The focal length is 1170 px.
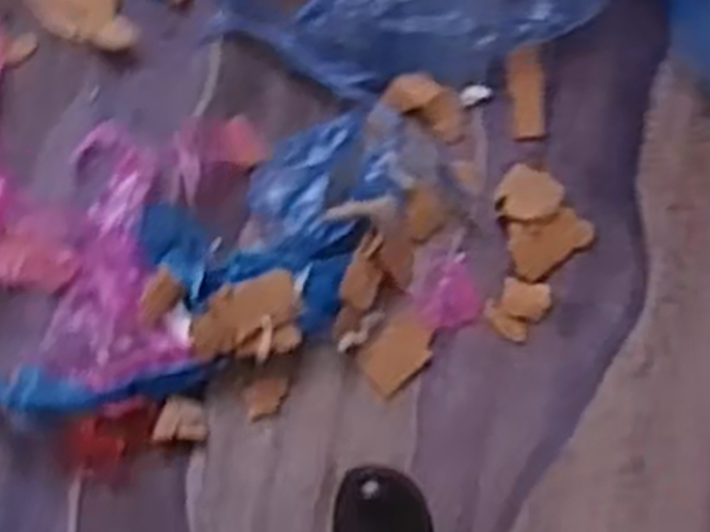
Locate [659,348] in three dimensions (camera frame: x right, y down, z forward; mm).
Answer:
(299, 80, 1218)

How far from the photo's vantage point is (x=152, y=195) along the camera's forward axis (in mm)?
1218

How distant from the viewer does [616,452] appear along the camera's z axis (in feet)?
3.985

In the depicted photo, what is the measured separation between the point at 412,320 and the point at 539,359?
0.436 ft

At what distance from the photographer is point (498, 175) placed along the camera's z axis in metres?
1.222

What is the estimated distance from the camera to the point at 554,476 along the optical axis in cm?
122.8

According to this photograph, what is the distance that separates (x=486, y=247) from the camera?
122.5 centimetres

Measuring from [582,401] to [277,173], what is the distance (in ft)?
1.257

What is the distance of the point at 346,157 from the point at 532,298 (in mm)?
238

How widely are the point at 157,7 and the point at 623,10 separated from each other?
0.483 meters

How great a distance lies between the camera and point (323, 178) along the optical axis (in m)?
1.208

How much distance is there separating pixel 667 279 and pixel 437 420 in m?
0.272

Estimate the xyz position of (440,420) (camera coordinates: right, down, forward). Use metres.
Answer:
(0.085, 0.158, 1.239)

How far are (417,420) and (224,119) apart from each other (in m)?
0.371

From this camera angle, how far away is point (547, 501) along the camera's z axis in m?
1.227

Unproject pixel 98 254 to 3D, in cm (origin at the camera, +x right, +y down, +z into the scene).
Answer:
(-27.1, -1.2, 121.1)

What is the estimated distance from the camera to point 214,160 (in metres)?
1.183

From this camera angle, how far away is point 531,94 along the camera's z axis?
4.037 ft
